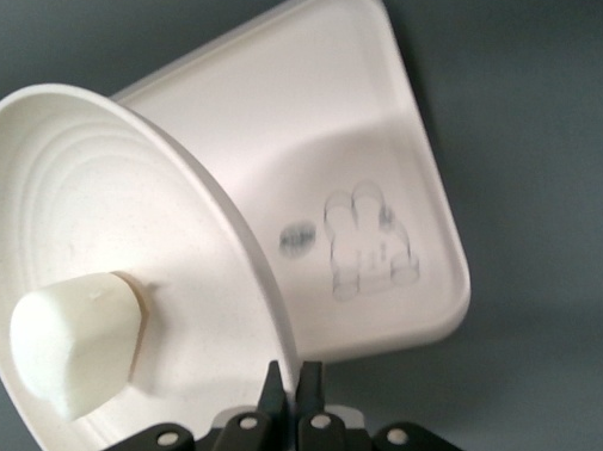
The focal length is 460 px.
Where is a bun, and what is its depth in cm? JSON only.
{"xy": [75, 344], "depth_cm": 18.9}
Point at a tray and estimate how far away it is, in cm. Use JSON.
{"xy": [339, 172], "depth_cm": 29.3}
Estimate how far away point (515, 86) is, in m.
0.256
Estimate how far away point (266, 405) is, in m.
0.132
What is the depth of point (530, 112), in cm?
25.5
